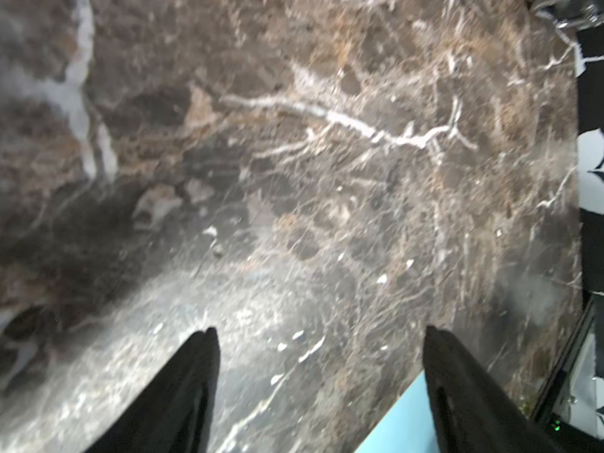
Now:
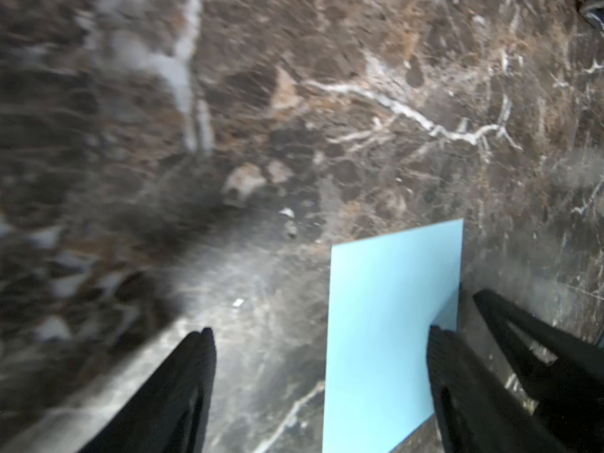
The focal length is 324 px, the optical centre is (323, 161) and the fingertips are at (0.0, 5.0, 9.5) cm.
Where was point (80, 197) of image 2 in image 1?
out of view
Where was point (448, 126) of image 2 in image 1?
[393, 131]
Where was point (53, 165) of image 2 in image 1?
out of view
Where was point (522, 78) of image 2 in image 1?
[473, 78]
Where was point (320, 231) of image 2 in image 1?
[251, 248]
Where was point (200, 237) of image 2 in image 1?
[107, 265]
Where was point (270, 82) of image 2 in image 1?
[182, 101]
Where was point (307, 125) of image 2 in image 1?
[228, 141]
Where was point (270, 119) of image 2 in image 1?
[184, 138]
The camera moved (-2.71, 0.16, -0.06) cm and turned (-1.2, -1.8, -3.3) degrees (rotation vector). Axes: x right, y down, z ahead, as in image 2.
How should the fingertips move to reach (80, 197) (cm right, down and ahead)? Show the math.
Match in image 1: out of view, so can't triangulate
Estimated depth ~ 8.7 cm
Right of the camera = (x - centre x) * depth / focal length = (80 - 323) * 8.7 / 324 = -6.5 cm
Down from the camera = (y - centre y) * depth / focal length = (197 - 161) * 8.7 / 324 = 1.0 cm
From the fingertips = (right, down, depth) - fingertips = (-6.5, 1.0, 8.7) - (0.0, 5.0, 9.5) = (-6.5, -4.0, -0.8) cm
Between the fingers? no
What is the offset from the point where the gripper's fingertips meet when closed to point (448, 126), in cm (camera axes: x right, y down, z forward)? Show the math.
Match in image 1: (393, 131)
Lens distortion: small
With the camera's turn undone = (393, 131) rotated by (1.2, 1.8, 3.3) degrees = (406, 128)
Shift in x = 406 - 448 = -42 px
Pixels from centre = 406 - 323 = 83 px
Depth = (focal length * move right - pixels from centre * move ahead) / shift = (324 * (-2.71) - 83 * (-0.06)) / (-42) = (-878.04 - (-4.98)) / (-42) = -873.06 / (-42) = 20.8 cm
Right of the camera ~ 8.1 cm
Down from the camera ~ -2.1 cm
From the fingertips = (right, down, depth) - fingertips = (8.1, -2.1, 20.8) - (0.0, 5.0, 9.5) = (8.1, -7.1, 11.3) cm
Between the fingers? no
